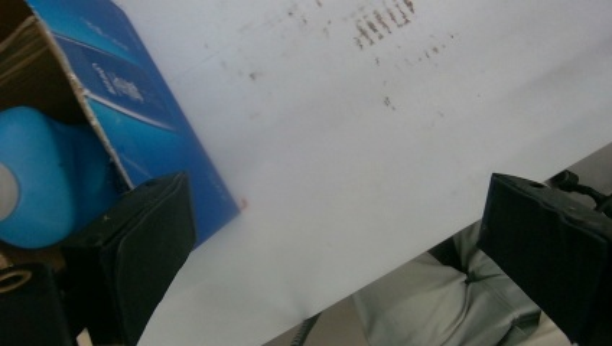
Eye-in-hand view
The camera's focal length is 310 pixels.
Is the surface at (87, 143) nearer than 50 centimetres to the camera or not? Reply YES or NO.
YES

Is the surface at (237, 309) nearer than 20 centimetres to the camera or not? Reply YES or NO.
NO

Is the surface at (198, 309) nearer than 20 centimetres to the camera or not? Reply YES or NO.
NO

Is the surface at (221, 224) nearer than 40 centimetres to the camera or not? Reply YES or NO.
YES

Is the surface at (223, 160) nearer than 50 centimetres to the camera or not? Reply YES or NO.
YES

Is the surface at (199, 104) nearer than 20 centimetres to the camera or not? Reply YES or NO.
NO

